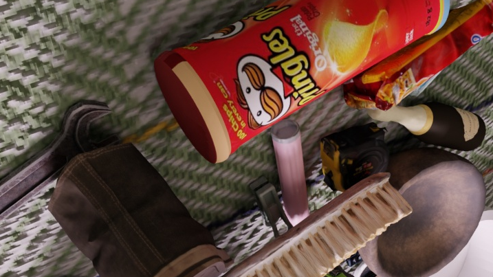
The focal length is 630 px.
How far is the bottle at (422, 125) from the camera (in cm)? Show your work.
Edge pixels: (367, 110), (483, 139)
Real span: about 12.6 cm
Span in pixels = sqrt((483 - 367)^2 + (139 - 110)^2) = 120 px
Distance from the camera = focal length * real span / span in pixels = 630 * 12.6 / 120 = 66.2 cm
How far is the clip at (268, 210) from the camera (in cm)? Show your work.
Edge pixels: (253, 181), (279, 236)
Real span: about 6.0 cm
Span in pixels = sqrt((279 - 253)^2 + (236 - 181)^2) = 61 px
Distance from the camera = focal length * real span / span in pixels = 630 * 6.0 / 61 = 62.0 cm
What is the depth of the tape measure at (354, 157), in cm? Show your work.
Edge pixels: (320, 156), (389, 156)
Real span: about 6.9 cm
Span in pixels = 389 - 320 = 69 px
Distance from the camera = focal length * real span / span in pixels = 630 * 6.9 / 69 = 63.0 cm
